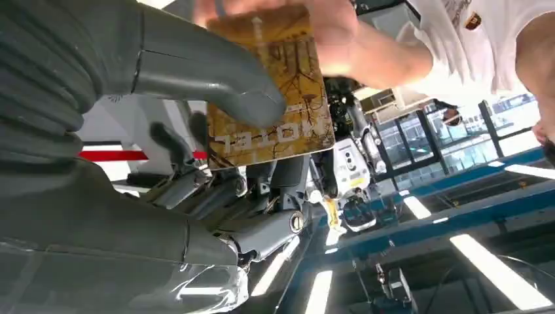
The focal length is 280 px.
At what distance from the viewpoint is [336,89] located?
2.187 meters

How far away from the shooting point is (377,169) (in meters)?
2.169

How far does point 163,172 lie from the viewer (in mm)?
1253

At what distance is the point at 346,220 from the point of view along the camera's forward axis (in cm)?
214.8

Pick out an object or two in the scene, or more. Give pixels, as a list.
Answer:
- card (300,84)

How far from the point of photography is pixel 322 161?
2.043 metres

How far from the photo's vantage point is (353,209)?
83.64 inches

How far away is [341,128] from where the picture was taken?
6.888 ft
